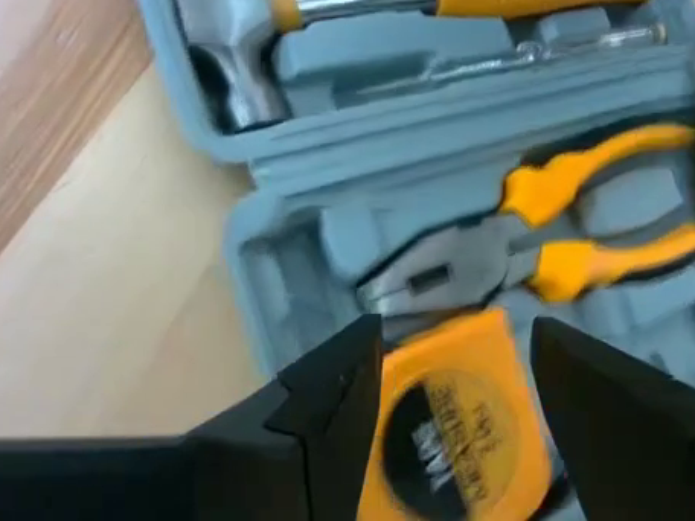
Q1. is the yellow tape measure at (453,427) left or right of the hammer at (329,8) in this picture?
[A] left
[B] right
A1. B

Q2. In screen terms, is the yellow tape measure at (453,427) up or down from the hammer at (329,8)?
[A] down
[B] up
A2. A

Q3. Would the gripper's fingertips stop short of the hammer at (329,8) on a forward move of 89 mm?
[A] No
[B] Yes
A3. A

